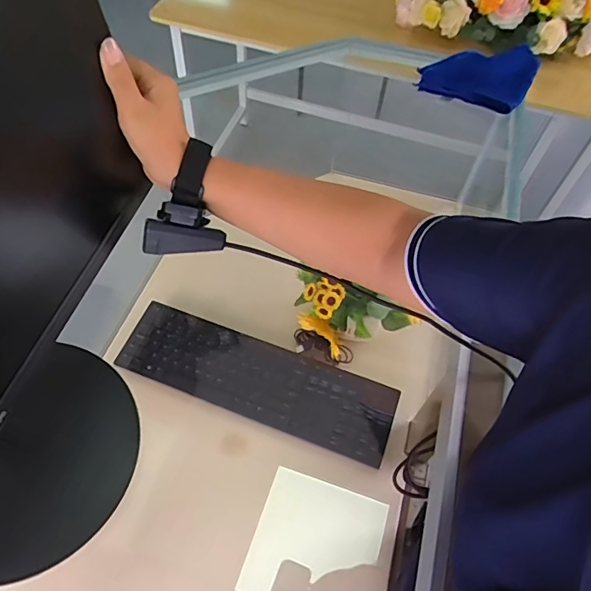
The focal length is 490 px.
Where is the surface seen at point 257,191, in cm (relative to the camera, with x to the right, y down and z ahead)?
(-3.2, -8.9, 41.6)

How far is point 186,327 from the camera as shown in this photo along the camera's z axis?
80.6 centimetres

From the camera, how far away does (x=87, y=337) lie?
86.7cm

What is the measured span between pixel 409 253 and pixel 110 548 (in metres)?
0.569

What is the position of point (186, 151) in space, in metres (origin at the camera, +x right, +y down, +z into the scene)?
(-0.093, -0.123, 0.413)

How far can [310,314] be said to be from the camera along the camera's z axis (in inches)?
28.60

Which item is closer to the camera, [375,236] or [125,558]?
[375,236]

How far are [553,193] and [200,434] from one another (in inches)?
59.40

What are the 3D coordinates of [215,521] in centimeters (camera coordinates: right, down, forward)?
(-11.3, 32.1, 68.7)

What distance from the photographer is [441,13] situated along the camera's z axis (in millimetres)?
1177

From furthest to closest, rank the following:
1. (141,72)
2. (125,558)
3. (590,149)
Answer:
(590,149) > (125,558) > (141,72)

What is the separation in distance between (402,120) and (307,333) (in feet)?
4.208

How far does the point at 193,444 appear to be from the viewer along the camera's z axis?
715 mm

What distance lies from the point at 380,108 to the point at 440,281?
1559 millimetres

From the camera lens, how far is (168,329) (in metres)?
0.802

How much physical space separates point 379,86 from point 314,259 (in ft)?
4.519

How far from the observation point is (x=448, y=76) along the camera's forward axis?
72.3 cm

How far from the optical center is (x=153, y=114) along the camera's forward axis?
396mm

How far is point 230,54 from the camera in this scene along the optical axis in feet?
4.542

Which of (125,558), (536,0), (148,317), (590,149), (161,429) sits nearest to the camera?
(125,558)

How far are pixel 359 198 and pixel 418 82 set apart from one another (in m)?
0.433

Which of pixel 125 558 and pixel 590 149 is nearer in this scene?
pixel 125 558
